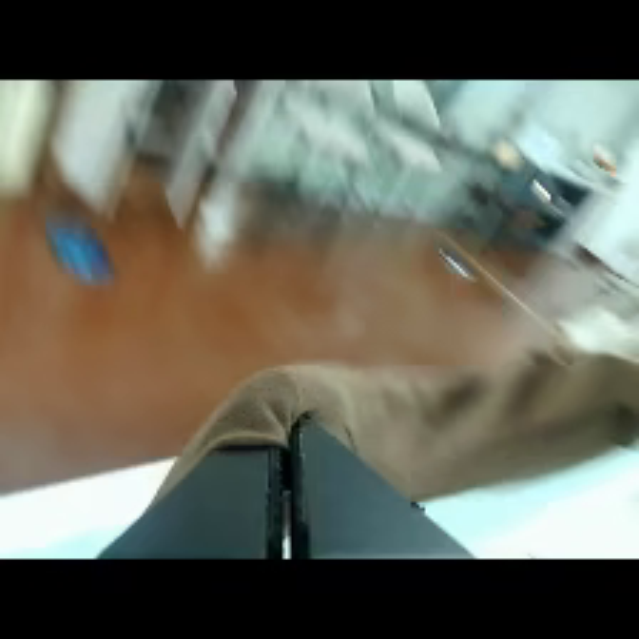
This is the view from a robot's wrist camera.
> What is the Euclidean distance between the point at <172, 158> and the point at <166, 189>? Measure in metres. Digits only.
0.11
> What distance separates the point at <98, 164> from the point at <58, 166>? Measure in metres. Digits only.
0.11
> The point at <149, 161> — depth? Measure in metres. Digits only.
2.06
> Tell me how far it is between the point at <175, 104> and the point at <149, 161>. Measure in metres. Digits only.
0.19
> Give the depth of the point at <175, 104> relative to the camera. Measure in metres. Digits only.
1.97
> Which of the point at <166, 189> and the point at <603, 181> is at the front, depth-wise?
point at <166, 189>
